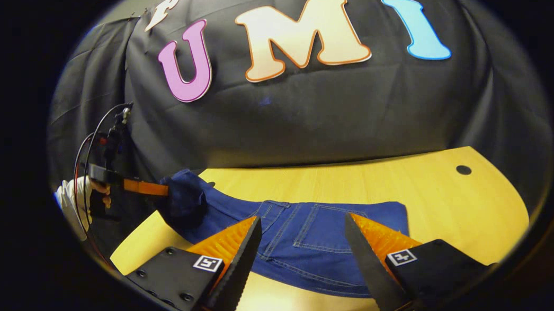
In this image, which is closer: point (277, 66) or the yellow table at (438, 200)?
The yellow table at (438, 200) is nearer the lens.
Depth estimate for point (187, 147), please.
Somewhere near 70.8cm.
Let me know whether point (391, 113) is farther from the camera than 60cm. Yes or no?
no
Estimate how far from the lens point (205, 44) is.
Around 42.1cm.
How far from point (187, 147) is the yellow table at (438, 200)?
91.8cm
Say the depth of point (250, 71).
Somewhere near 45.0cm.
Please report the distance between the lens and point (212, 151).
68.1cm.
